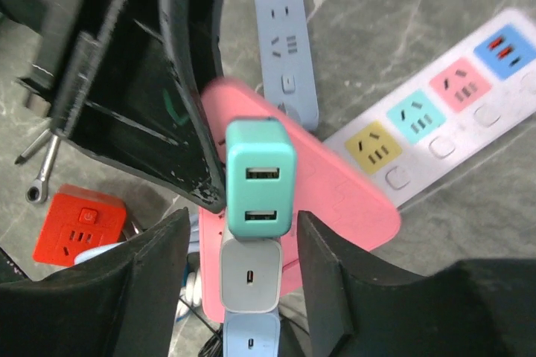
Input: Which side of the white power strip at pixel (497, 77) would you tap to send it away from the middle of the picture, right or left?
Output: Left.
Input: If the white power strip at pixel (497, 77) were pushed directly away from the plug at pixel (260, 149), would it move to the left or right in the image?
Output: Right.
